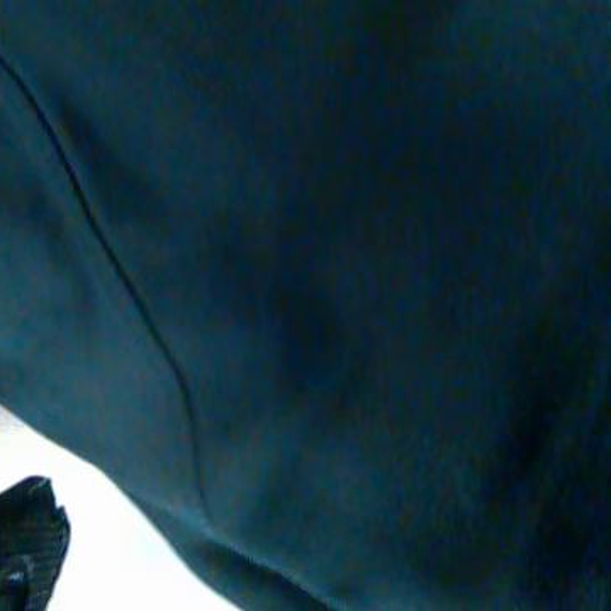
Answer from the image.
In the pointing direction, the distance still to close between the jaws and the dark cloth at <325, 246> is 2 cm.
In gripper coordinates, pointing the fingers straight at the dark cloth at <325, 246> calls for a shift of 1 cm to the right and 4 cm up.
